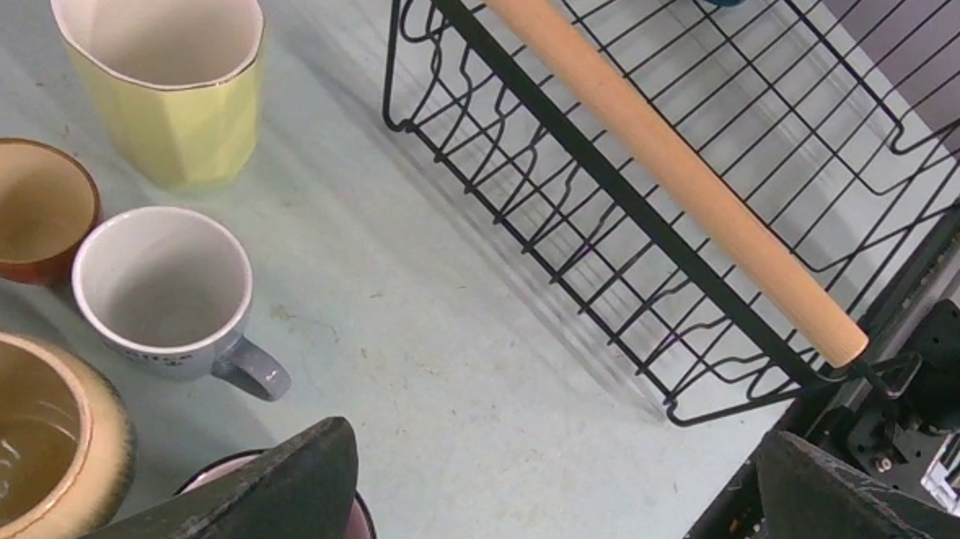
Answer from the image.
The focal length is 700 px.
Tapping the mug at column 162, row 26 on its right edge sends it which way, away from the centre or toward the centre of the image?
away from the centre
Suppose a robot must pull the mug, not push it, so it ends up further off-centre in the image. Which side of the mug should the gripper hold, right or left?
left
